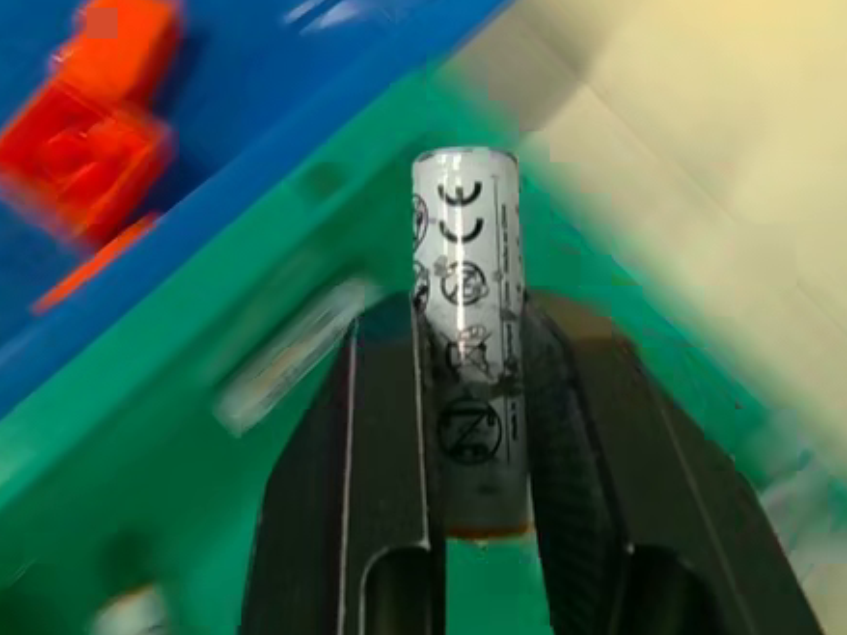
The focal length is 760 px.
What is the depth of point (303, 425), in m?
0.071
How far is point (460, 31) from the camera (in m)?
0.173
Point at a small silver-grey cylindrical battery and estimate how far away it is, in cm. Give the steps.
Location: (469, 288)
Edge pixels: (467, 147), (474, 537)
Apparent size = √((474 - 467)² + (537 - 147)²) = 390 px
Real size ≈ 4.7 cm
Depth = focal length × real size / apparent size = 760 × 4.7 / 390 = 9.2 cm
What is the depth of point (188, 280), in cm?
12.9
